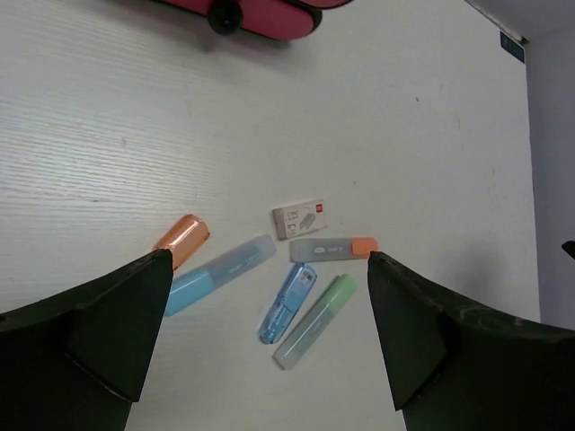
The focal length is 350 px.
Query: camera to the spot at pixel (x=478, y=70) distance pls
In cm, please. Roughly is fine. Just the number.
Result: 62
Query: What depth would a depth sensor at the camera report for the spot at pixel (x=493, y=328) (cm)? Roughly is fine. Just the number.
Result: 7
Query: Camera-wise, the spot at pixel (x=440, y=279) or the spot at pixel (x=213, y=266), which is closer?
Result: spot at pixel (x=213, y=266)
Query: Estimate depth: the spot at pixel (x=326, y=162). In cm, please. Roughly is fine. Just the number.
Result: 40
